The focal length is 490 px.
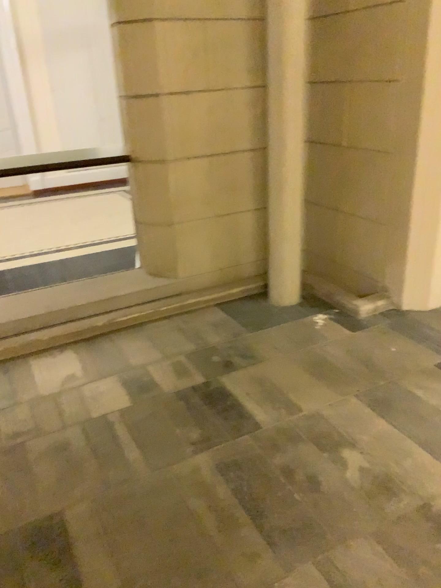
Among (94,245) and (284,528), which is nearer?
(284,528)

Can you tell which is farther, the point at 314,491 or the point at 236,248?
the point at 236,248

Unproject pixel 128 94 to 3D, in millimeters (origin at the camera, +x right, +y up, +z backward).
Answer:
(-557, 1186, -2998)

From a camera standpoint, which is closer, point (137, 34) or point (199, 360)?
point (199, 360)

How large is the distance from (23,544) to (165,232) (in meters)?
2.10

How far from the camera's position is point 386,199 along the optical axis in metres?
2.97

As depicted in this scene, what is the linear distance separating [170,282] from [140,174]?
2.46 feet

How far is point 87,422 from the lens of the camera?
2.18 metres

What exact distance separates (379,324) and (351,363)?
0.47 metres

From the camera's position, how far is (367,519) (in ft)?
5.36

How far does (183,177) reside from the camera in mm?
3180

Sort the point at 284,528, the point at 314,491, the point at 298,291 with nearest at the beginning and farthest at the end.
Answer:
1. the point at 284,528
2. the point at 314,491
3. the point at 298,291

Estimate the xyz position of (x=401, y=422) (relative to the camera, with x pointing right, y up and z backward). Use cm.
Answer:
(77, -57, -207)

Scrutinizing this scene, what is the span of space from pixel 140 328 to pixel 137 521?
147cm

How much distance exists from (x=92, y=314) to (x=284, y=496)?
1755 millimetres

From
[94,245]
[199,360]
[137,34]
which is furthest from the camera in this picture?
[94,245]

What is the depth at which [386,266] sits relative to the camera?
308cm

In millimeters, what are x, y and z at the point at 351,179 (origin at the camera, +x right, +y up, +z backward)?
(869, 714, -3221)

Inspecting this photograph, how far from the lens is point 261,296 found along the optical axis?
338 cm

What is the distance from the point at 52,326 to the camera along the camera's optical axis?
294 centimetres

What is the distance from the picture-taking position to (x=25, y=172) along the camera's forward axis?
3.02m

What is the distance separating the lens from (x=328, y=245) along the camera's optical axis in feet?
11.8

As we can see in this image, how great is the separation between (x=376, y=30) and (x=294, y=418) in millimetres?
2207
